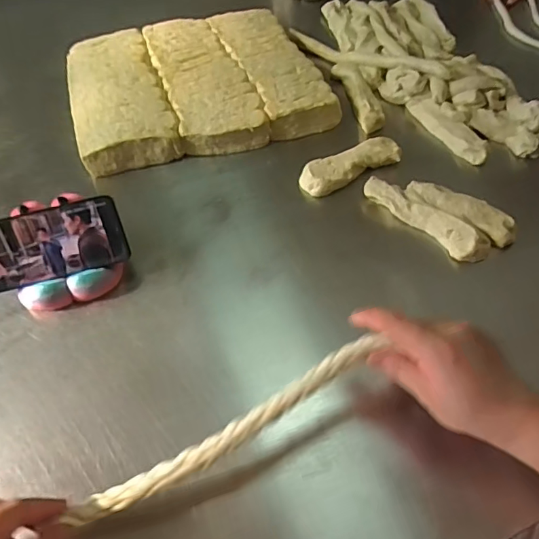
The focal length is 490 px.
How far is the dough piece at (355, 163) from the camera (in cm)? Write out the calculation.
Edge pixels: (299, 187), (395, 142)
Real size: about 14.1 cm
Apparent size = sqrt((395 - 299)^2 + (187 - 142)^2) = 106 px
Depth = focal length * real size / apparent size = 490 * 14.1 / 106 = 65.2 cm
